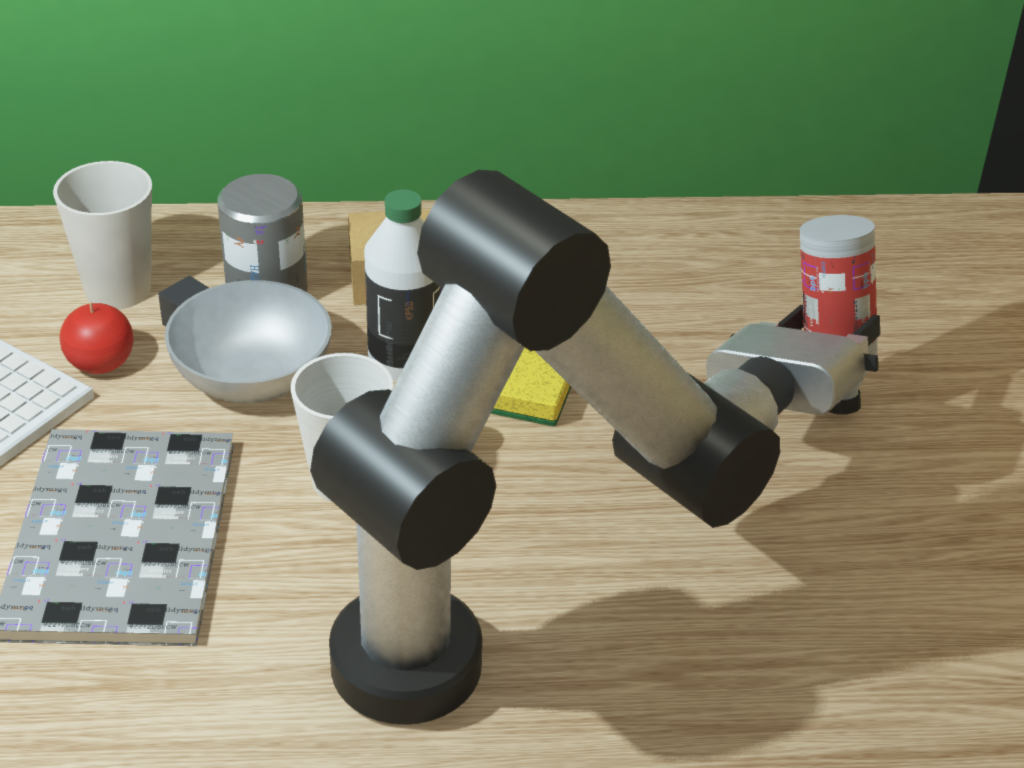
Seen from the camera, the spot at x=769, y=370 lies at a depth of 1.30 m.
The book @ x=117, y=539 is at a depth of 1.30 m.
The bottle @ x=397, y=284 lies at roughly 1.41 m from the camera.
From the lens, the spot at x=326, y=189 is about 1.91 m away.
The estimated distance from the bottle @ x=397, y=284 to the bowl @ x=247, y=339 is 0.17 m.
